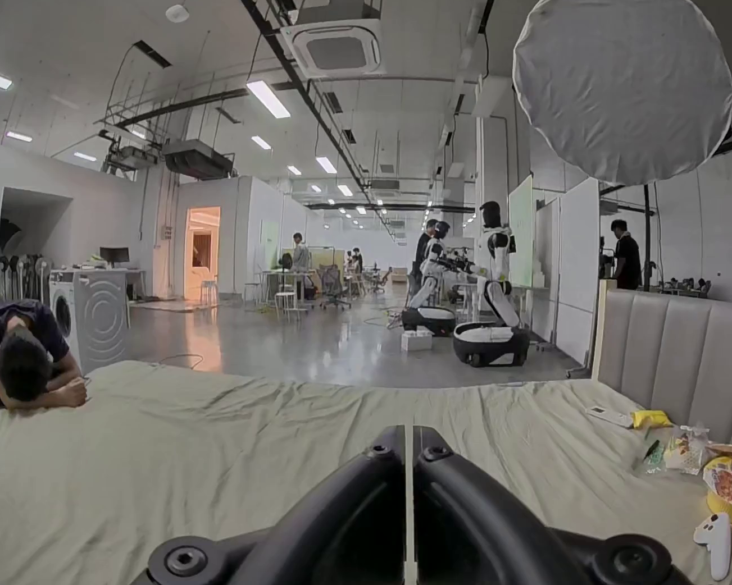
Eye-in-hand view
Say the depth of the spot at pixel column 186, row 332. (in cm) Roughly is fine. 422 cm or so.
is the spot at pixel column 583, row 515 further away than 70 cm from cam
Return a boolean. False
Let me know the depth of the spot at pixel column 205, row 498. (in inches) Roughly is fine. It's about 18 in away.
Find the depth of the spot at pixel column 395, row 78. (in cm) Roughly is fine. 547 cm.
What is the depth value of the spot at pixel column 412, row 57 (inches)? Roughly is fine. Close to 183 in.
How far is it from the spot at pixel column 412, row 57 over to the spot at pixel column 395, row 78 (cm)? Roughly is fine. Roughly 85 cm.
